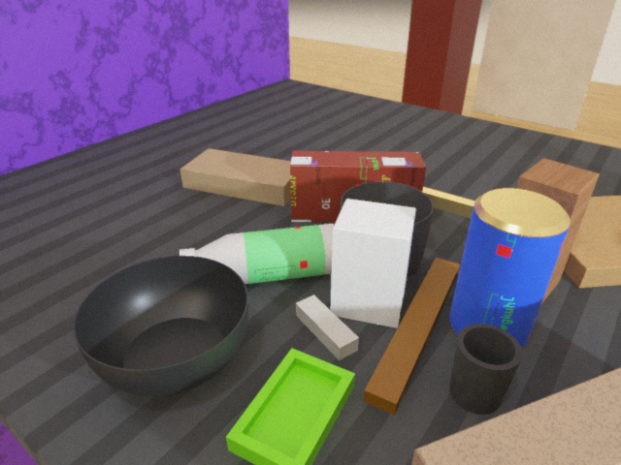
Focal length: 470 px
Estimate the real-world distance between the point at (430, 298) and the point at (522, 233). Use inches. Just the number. 4.9
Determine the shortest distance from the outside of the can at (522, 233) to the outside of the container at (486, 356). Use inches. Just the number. 0.8
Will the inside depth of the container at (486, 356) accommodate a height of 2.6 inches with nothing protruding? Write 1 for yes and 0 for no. 0
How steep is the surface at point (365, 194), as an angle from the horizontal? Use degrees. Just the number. 89
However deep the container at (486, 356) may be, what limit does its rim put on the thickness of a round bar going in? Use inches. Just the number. 1.4
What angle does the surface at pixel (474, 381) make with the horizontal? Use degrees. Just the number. 87
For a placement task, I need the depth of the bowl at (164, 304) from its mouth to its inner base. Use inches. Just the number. 2.0
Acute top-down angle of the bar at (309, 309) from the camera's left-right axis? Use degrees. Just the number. 56
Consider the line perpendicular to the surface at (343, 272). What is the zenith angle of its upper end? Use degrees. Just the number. 90
